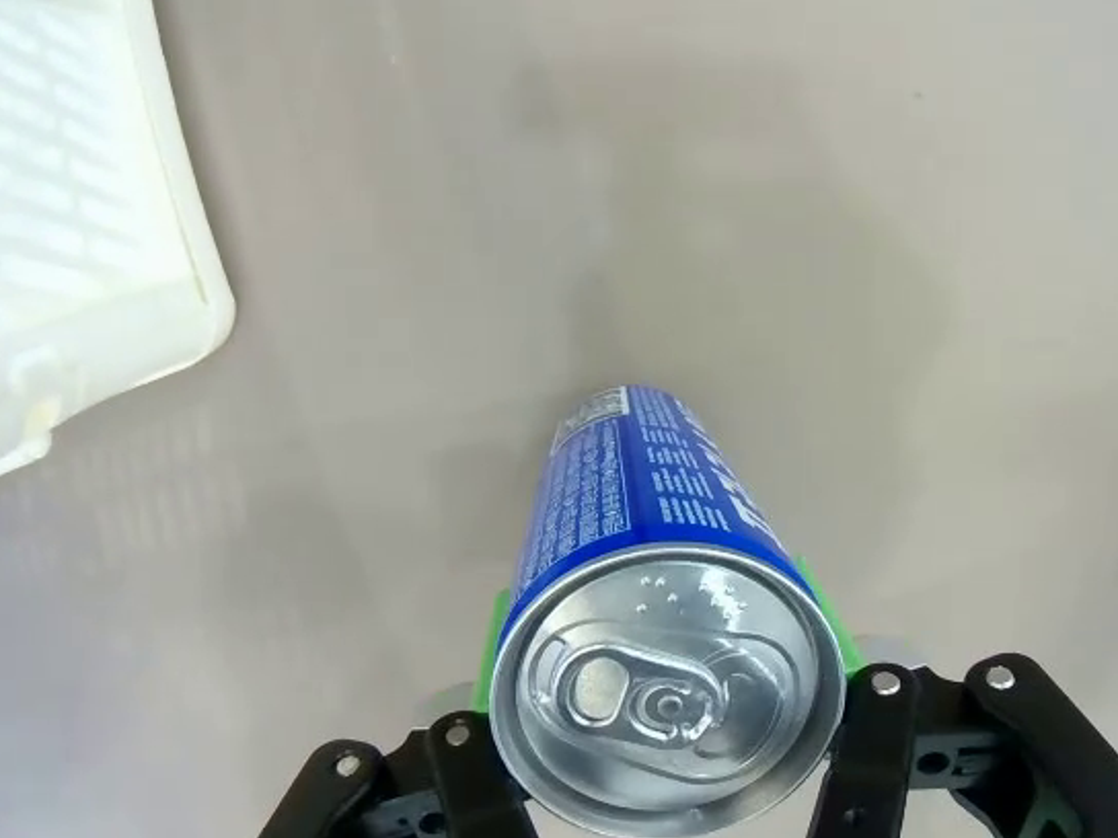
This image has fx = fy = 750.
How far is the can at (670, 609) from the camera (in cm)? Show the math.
Real span ≈ 4.9 cm
Edges: (492, 728), (777, 538)
Span in the image = sqrt((777 - 492)^2 + (728 - 538)^2) = 343 px
Depth = focal length * real span / span in the image = 750 * 4.9 / 343 = 10.7 cm
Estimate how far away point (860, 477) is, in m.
0.23
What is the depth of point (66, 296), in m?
0.14
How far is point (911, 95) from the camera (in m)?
0.20
